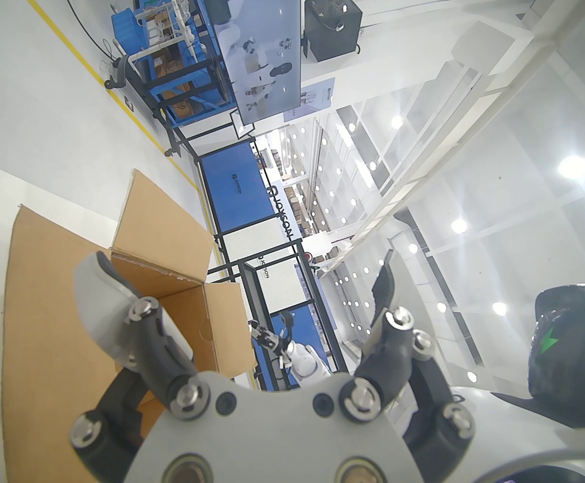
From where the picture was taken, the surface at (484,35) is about 2.932 metres away.
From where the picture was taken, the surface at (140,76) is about 2.034 metres away.
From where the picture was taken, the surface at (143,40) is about 2.152 metres away.
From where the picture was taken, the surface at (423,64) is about 3.668 metres away.
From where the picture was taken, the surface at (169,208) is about 0.378 metres away.
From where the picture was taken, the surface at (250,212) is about 3.454 metres away.
